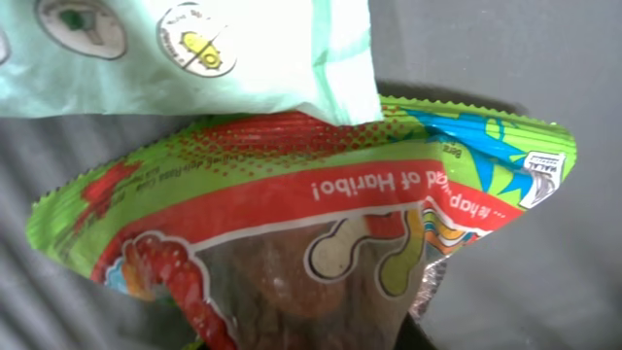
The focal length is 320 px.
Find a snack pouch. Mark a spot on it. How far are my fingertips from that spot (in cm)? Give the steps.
Where the fingertips would meet: at (308, 287), depth ~ 9.5 cm
Snack pouch: at (279, 217), depth ~ 6.9 cm
Ahead = object depth - fingertip depth = 6.9 - 9.5 = -2.6 cm
Right of the fingertips ~ -0.6 cm
Down from the fingertips ~ -2.5 cm
Total distance = sqrt(ahead**2 + right**2 + down**2) = sqrt((-2.6)**2 + (-0.6)**2 + (-2.5)**2) = 3.7 cm
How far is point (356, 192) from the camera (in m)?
0.072
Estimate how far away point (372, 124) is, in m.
0.080
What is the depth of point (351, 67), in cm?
6.8
